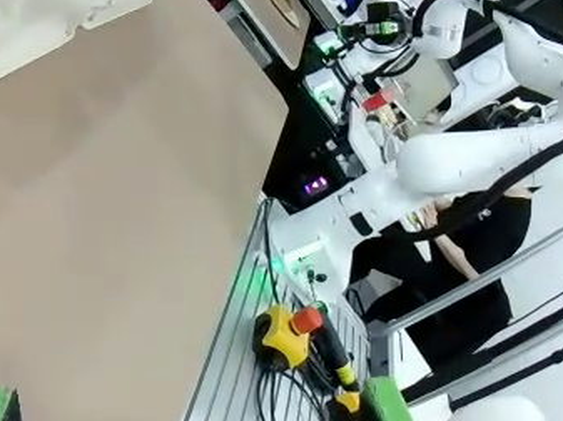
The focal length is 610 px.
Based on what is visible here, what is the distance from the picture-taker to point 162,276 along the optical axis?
56.3 cm

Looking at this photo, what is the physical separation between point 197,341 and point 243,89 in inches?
24.44

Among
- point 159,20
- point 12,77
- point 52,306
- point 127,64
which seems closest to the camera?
point 52,306

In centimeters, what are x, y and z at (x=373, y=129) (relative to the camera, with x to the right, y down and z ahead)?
(39.7, -34.4, 257.5)

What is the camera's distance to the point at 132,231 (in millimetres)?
556

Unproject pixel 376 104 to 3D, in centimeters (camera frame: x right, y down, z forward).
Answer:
(43.6, -47.5, 270.1)

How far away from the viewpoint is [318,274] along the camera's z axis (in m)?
1.18

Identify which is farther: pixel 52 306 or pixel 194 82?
pixel 194 82

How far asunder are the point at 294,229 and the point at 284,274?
9.3 centimetres

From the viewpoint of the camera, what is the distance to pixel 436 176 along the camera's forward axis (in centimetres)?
103.6

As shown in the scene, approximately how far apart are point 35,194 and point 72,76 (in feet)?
0.63

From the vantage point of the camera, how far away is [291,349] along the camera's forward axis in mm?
925

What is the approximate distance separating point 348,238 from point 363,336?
32.7cm

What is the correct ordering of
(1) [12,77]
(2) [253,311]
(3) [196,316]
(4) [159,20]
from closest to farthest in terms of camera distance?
(1) [12,77]
(3) [196,316]
(4) [159,20]
(2) [253,311]

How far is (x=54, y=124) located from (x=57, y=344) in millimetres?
226

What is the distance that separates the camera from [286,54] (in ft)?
6.78

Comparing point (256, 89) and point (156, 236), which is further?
point (256, 89)

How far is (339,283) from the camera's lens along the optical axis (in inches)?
47.39

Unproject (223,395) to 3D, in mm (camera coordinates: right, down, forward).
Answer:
(-76, 252, 802)

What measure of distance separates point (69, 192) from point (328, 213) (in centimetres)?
70.6

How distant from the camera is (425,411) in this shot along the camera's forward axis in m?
1.38

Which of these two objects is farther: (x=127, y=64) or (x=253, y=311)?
(x=253, y=311)

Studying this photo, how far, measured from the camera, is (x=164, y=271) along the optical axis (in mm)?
571
